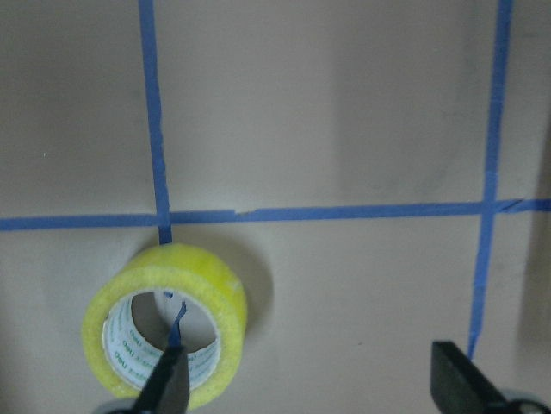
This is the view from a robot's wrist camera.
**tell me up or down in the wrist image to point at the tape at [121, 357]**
That's a move down.

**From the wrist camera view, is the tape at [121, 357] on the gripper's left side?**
yes

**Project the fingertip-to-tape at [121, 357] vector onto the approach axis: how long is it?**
Still 4.8 inches.

